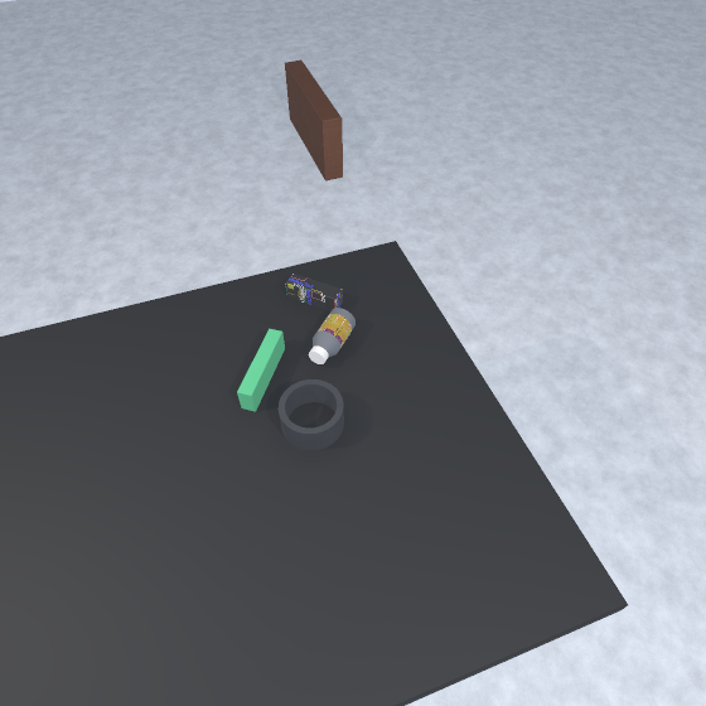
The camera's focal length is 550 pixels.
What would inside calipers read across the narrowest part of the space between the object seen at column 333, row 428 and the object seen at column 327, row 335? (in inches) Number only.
2.2
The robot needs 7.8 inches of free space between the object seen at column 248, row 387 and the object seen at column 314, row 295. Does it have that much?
No.
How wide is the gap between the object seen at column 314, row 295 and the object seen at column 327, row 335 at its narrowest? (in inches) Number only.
1.0
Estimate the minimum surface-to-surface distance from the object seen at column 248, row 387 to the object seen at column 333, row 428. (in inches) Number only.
1.7
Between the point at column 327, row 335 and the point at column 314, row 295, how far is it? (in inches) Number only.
4.6
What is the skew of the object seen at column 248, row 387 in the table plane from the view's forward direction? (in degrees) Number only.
16
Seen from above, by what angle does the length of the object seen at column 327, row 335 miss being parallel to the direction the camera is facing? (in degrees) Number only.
26
